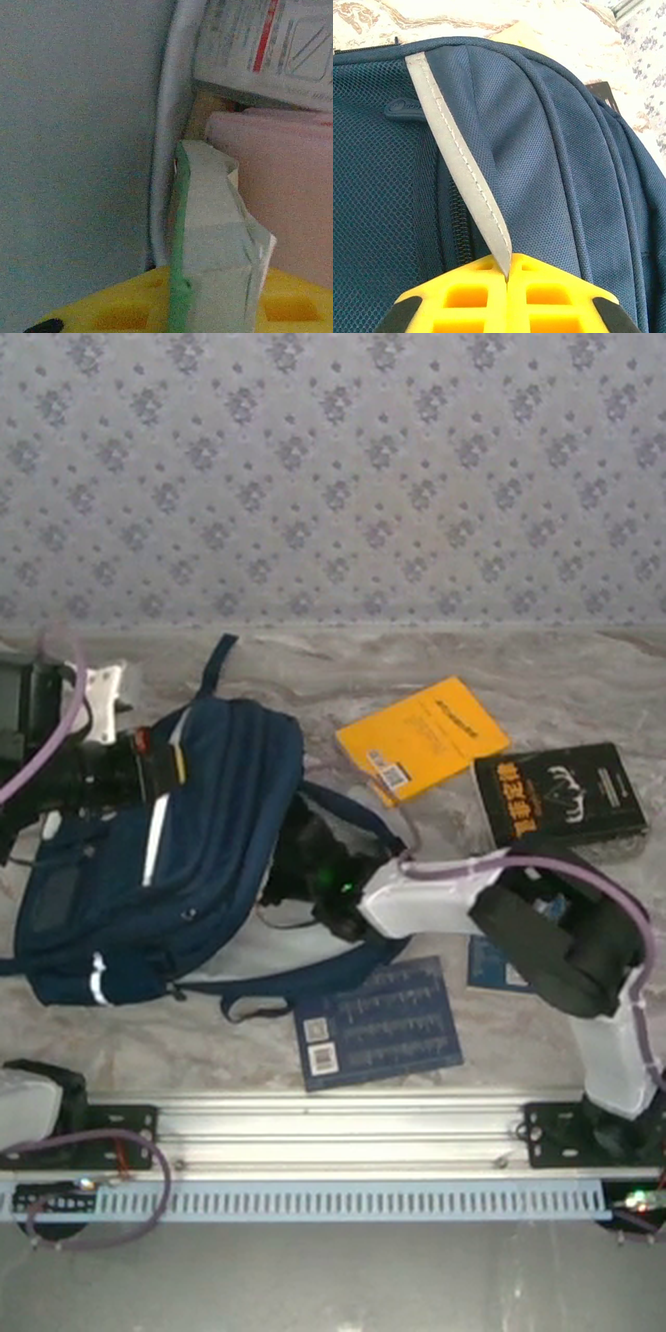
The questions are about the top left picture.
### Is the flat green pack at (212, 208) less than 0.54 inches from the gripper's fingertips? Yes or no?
no

